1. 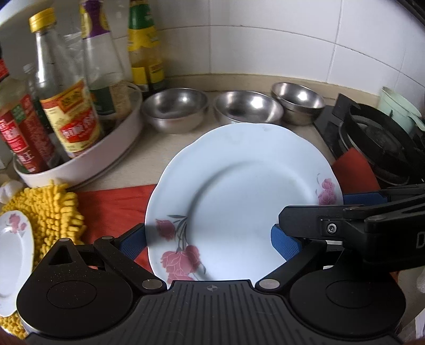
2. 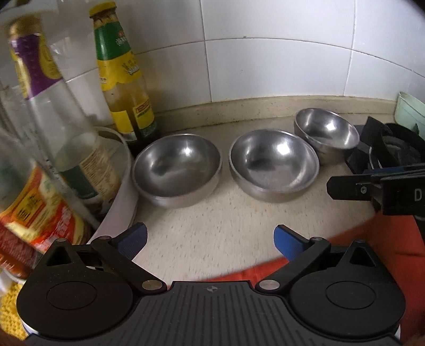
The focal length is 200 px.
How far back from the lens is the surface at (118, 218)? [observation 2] It's roughly 20.5 cm from the lens.
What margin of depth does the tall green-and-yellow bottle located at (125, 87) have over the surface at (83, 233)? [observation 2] Just about 6.5 cm.
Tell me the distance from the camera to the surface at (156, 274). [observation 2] Estimated at 19.9 cm.
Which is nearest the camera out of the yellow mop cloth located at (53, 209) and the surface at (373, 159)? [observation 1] That's the yellow mop cloth located at (53, 209).
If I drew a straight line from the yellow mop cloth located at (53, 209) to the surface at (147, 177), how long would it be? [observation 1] Looks like 14.6 cm.
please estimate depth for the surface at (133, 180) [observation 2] Approximately 22.7 cm.
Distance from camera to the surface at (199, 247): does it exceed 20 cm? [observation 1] No.
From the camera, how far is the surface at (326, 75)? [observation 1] 41.6 cm or so.
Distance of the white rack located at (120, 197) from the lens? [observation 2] The camera is 20.7 cm from the white rack located at (120, 197).
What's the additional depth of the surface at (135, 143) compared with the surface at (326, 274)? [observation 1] Something like 25.5 cm.
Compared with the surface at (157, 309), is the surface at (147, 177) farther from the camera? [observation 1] Yes.
